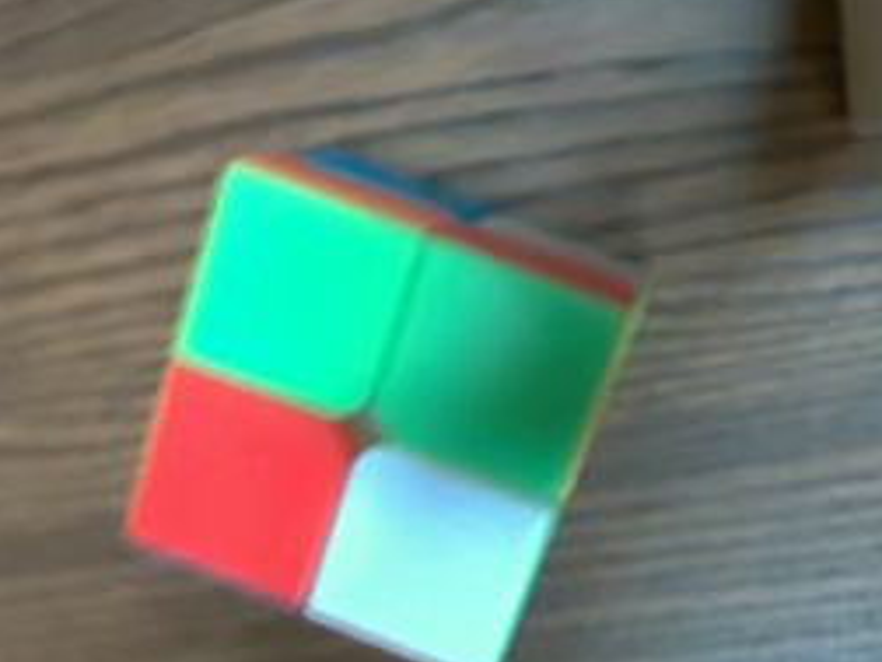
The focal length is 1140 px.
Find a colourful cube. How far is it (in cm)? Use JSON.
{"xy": [404, 334], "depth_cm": 12.9}
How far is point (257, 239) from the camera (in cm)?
12.9
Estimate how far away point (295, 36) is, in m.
0.173
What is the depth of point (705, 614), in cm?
18.2
